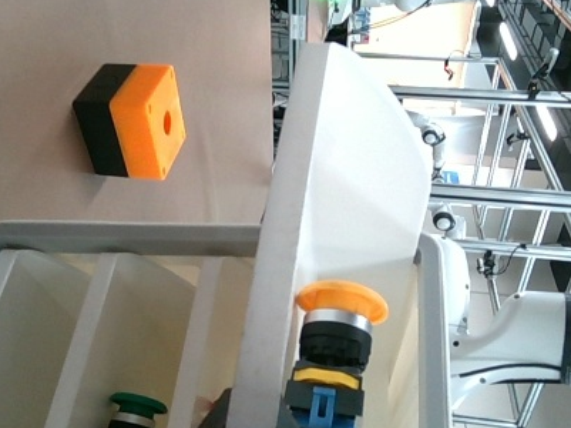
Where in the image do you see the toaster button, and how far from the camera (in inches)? Can't see any toaster button.
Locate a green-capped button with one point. column 128, row 421
